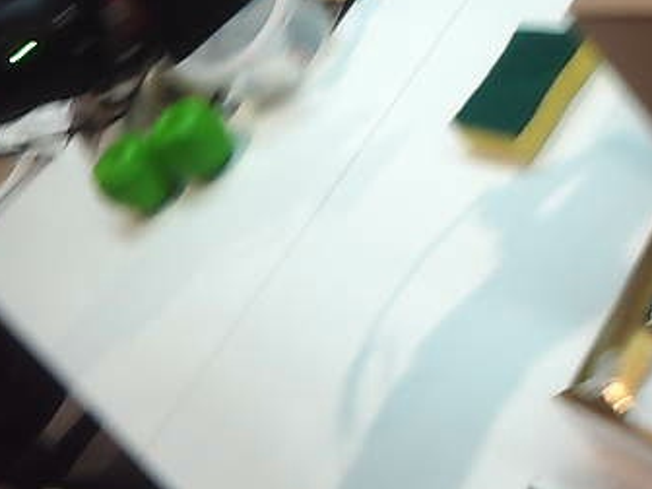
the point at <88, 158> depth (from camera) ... 46.8 inches
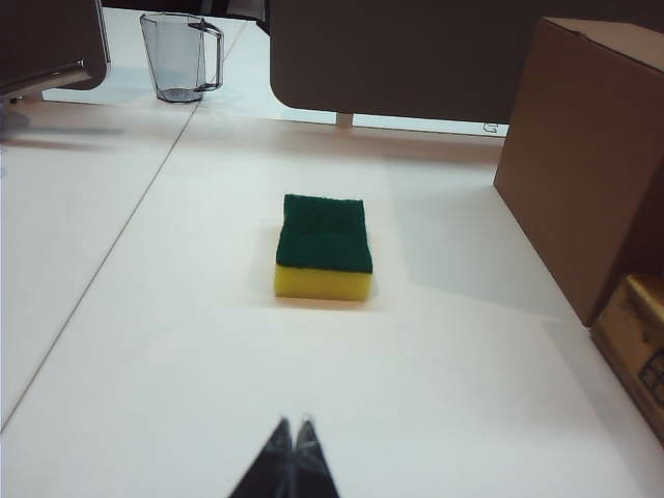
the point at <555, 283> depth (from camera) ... 15.2 inches
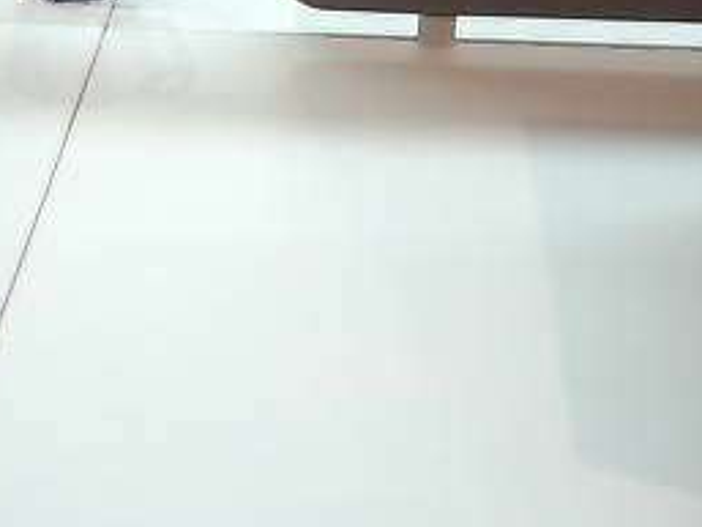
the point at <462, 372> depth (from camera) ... 20.1 inches
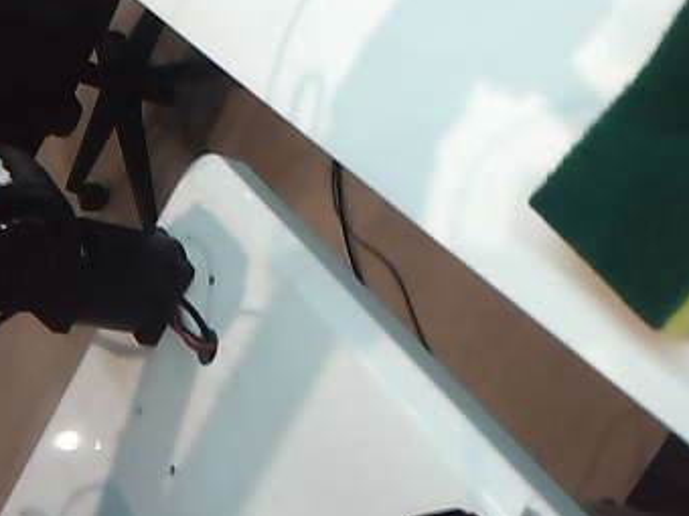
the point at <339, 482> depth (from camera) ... 17.0 inches
